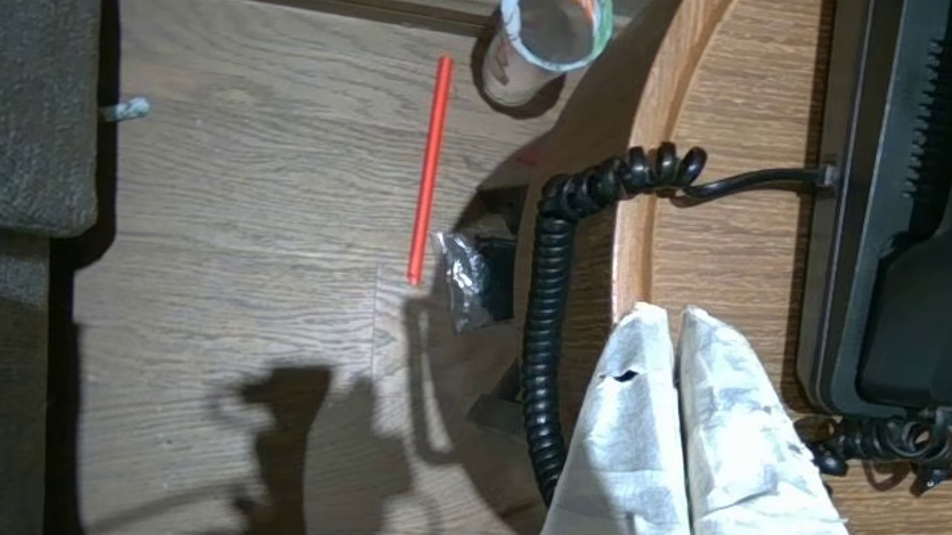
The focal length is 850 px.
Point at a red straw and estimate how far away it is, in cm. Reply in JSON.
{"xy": [444, 65], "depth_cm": 88.8}
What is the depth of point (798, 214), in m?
0.314
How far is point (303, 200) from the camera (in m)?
0.849
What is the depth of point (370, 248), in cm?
87.0
